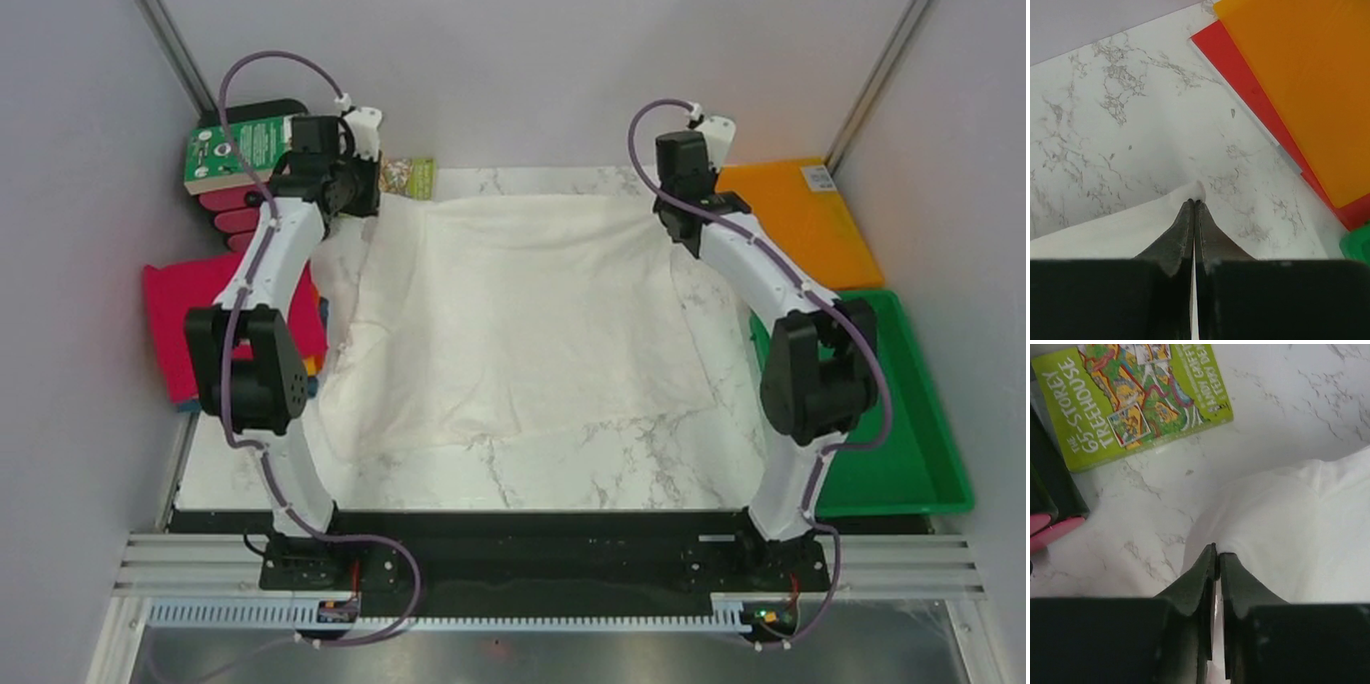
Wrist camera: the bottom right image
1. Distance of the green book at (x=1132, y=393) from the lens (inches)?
Approx. 12.4in.
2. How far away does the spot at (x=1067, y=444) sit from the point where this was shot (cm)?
Approx. 32.2cm.
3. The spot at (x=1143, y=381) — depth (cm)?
Approx. 31.5cm.
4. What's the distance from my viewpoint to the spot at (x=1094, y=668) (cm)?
Approx. 3.0cm.
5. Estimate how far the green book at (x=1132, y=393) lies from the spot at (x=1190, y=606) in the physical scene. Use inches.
Approx. 11.8in.
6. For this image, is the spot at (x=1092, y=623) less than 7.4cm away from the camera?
Yep.
